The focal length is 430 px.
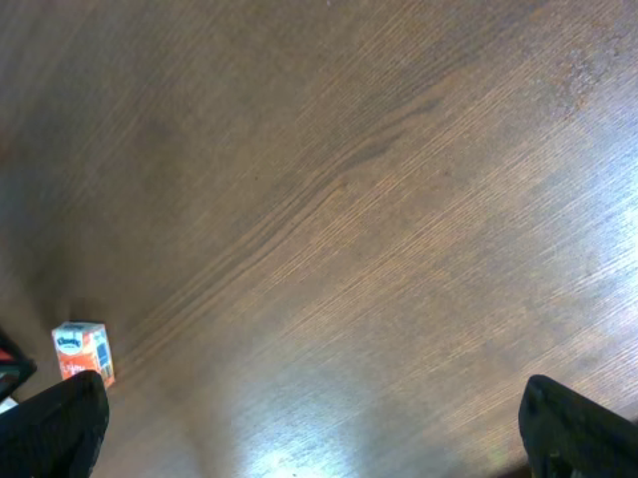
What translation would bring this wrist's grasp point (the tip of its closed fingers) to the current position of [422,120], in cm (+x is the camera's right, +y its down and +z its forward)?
(8.3, -12.9, 24.8)

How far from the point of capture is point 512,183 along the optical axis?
0.34 m

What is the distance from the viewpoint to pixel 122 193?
43.0cm

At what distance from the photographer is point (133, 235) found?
43.9 cm

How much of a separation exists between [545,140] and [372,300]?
0.628 feet

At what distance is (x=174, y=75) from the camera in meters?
0.38

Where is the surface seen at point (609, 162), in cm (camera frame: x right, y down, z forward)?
(21.5, -5.7, 31.9)

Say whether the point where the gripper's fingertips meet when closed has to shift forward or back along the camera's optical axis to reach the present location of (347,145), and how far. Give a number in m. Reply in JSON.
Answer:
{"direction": "forward", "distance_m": 0.268}

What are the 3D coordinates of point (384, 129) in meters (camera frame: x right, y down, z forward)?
(0.054, -0.089, 0.352)

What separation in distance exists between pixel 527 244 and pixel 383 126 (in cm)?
15.0

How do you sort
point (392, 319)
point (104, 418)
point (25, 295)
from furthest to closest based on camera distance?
1. point (25, 295)
2. point (392, 319)
3. point (104, 418)

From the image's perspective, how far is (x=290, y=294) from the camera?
412 mm

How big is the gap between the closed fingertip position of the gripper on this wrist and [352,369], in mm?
337

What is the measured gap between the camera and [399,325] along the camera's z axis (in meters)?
0.39

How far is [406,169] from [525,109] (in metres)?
0.10

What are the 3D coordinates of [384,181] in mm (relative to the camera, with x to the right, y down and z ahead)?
(55, -48, 363)

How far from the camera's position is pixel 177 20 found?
37.0 cm

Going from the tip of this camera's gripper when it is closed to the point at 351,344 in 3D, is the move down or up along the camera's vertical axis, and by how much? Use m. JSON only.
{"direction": "down", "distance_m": 0.066}

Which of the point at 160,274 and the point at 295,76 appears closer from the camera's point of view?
the point at 295,76

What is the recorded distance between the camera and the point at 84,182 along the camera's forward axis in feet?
1.44

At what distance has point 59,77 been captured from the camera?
0.41 metres

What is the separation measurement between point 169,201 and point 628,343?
0.42m

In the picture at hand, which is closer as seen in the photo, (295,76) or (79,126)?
(295,76)

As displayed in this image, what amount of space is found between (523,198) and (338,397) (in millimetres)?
253

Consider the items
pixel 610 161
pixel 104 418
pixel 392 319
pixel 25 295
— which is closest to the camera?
pixel 104 418

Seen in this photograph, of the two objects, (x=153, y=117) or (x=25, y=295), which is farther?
(x=25, y=295)

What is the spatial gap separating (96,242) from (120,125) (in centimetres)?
12.9
